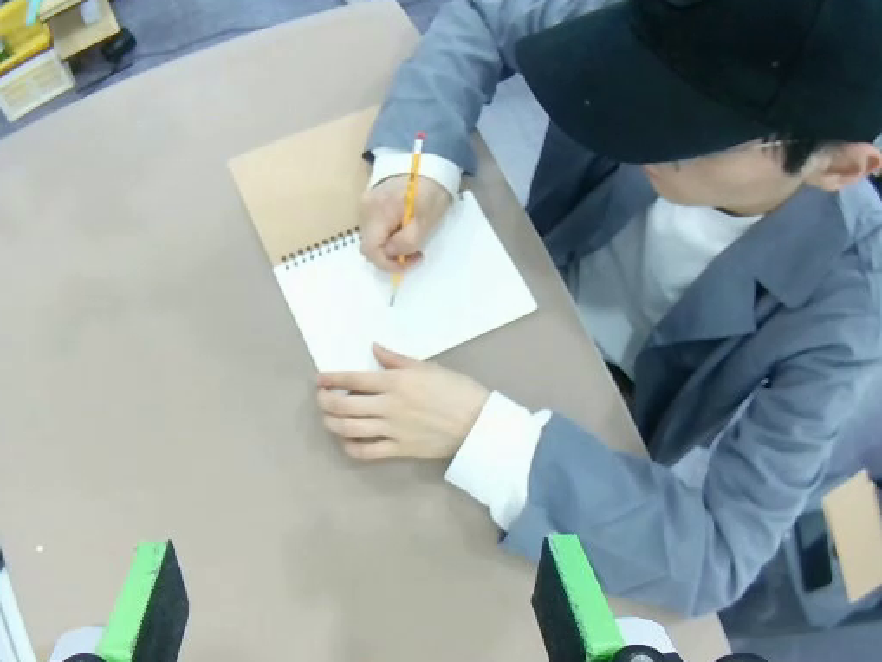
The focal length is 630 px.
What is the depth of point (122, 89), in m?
0.62
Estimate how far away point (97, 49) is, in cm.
162.4
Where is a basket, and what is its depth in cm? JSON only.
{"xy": [42, 78], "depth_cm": 149.7}
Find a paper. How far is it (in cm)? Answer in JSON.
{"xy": [466, 290], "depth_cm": 57.9}
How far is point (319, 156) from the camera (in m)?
0.61
